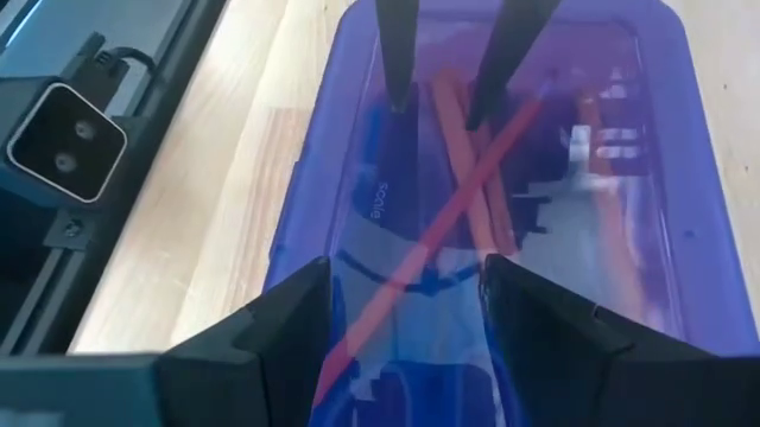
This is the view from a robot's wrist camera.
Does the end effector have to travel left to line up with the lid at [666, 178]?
No.
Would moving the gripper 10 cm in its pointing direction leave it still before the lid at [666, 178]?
No.
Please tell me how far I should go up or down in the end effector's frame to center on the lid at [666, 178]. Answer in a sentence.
For the arm to point straight at the lid at [666, 178], its up/down shift in the gripper's own frame is 1.2 cm up.
